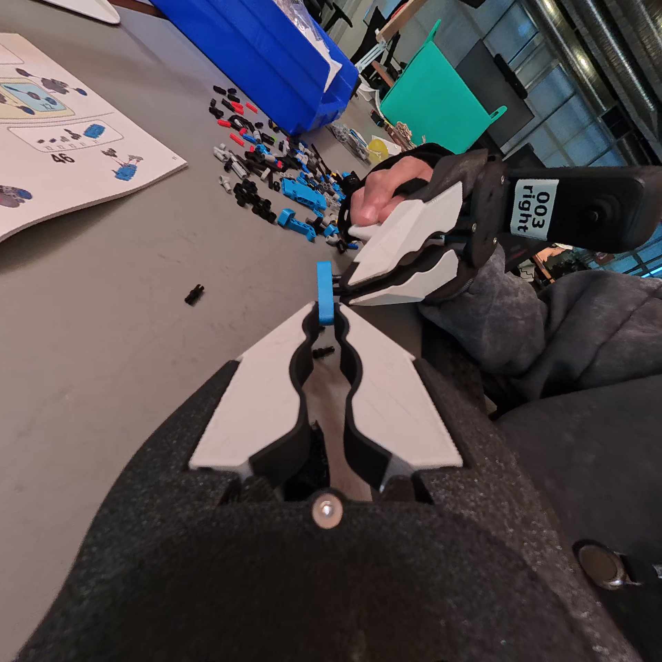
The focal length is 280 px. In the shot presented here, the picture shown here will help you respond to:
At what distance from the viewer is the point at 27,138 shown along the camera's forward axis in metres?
0.159

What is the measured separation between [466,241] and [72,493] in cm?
25.1

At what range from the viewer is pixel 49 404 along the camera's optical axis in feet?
0.380

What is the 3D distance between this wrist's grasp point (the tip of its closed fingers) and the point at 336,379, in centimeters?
9.1

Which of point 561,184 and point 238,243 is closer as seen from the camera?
point 561,184

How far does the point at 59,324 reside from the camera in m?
0.132

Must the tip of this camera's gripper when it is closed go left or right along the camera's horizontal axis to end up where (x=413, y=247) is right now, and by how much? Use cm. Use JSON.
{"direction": "right", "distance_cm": 4.7}

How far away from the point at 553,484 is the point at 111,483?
1.147 ft

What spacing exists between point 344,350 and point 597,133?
24.871 ft

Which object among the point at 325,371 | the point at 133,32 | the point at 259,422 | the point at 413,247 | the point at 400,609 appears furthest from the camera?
the point at 133,32

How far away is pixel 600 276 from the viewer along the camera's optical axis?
1.122ft

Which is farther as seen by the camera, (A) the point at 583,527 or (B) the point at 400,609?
(A) the point at 583,527

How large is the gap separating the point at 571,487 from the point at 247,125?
1.730 feet

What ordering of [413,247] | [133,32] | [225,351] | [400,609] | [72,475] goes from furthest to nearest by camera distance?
[133,32], [225,351], [413,247], [72,475], [400,609]

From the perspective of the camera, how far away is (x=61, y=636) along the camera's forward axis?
41 mm

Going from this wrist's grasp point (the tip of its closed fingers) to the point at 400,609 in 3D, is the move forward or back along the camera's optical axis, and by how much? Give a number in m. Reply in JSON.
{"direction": "back", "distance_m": 0.112}

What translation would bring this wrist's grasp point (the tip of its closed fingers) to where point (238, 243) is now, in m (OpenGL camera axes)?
(-0.079, 0.060, -0.082)

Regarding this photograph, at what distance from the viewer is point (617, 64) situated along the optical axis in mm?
3766

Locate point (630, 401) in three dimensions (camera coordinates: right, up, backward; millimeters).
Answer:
(295, -70, -274)

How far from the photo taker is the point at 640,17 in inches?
123.30

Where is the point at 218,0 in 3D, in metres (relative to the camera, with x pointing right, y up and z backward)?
(-0.136, 0.396, -0.333)

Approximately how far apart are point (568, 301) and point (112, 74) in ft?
1.762

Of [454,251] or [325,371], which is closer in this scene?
[454,251]

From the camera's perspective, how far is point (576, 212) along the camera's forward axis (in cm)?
17.3

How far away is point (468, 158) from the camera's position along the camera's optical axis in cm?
16.7

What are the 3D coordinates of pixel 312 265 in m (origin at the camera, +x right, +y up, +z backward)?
(-0.019, 0.068, -0.287)

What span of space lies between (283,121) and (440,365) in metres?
0.403
